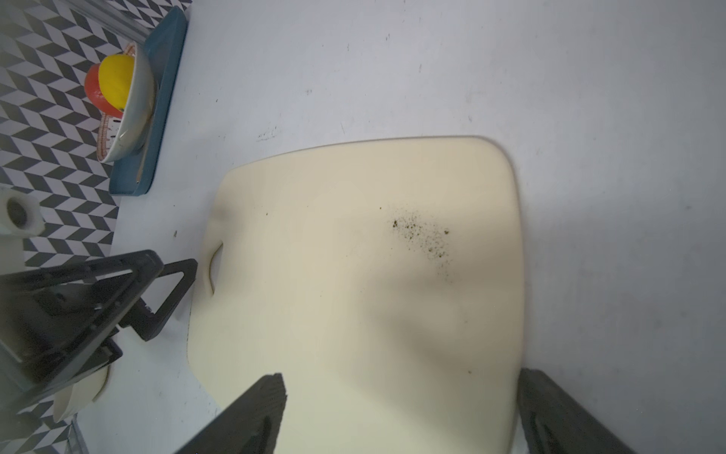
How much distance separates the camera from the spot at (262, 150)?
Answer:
approximately 22.3cm
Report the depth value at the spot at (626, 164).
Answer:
approximately 8.8cm
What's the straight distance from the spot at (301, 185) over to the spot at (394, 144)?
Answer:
approximately 7.6cm
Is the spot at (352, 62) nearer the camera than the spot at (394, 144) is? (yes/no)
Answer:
no
